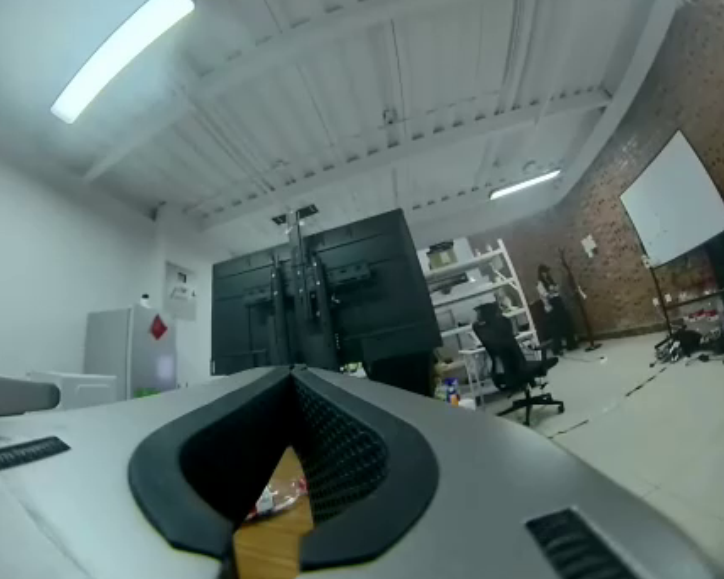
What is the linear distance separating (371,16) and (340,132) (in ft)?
4.183

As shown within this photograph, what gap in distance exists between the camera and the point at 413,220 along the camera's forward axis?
4.639 meters

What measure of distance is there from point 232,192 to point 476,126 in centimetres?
310.4

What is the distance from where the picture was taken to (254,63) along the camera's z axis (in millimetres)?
1216

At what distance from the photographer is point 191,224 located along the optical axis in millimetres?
2866

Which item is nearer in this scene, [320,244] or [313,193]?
[320,244]

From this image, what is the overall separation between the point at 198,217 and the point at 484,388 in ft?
15.261

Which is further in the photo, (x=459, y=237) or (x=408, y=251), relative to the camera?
(x=459, y=237)

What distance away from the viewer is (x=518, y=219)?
478.7 centimetres

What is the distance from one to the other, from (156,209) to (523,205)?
6.289 metres

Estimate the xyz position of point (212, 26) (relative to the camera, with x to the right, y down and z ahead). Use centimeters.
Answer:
(-90.5, -175.9, 97.1)

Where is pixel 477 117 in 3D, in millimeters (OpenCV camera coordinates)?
(1497, -1944, 2667)

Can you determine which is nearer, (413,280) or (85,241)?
(413,280)

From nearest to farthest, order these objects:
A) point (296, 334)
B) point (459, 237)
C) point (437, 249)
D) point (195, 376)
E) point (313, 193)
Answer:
1. point (296, 334)
2. point (195, 376)
3. point (313, 193)
4. point (437, 249)
5. point (459, 237)

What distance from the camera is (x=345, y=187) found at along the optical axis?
3.316 meters

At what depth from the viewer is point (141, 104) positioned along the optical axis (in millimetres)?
1246

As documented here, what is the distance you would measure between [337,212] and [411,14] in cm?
282.3

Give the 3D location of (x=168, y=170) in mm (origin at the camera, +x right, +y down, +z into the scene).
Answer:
(-2037, -1239, 2035)

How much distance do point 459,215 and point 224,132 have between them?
4307 millimetres

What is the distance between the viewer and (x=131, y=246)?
2.034m

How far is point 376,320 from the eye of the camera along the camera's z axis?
4.227 feet

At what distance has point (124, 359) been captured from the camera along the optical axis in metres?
1.367

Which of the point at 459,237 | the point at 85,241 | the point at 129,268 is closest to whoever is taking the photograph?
the point at 85,241
